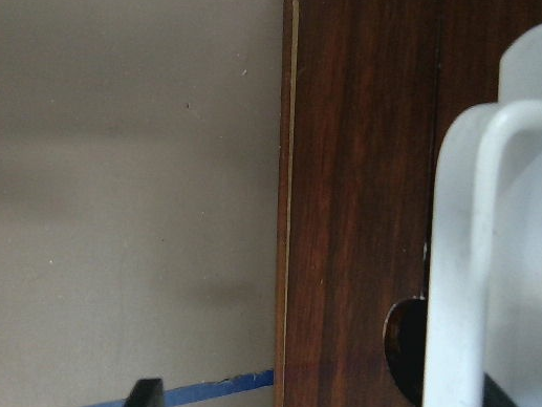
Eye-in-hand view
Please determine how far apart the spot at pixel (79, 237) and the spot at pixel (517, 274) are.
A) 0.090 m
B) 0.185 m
B)
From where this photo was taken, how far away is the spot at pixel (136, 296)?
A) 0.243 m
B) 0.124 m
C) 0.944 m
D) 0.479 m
A)
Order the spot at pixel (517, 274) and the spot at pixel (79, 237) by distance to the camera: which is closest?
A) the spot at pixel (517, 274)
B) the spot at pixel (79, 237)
A)
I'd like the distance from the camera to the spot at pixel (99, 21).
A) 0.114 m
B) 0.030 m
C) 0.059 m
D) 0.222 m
D)
